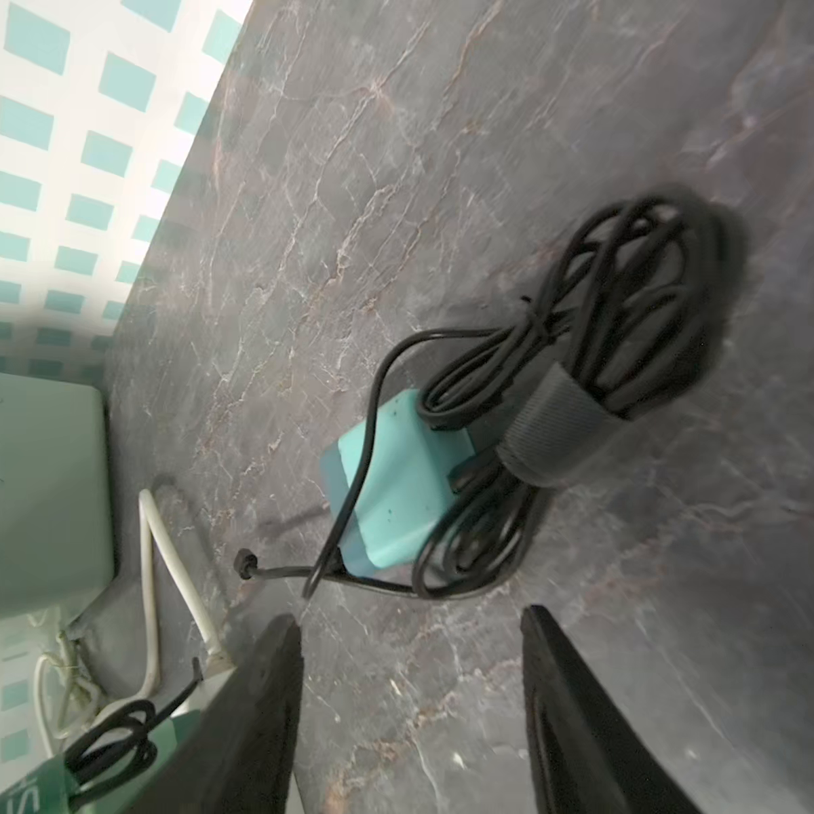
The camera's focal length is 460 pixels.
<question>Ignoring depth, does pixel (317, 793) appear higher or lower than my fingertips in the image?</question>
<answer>lower</answer>
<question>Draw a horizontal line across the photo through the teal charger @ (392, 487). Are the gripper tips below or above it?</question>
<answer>below</answer>
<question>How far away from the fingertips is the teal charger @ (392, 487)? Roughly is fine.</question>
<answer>5 cm</answer>
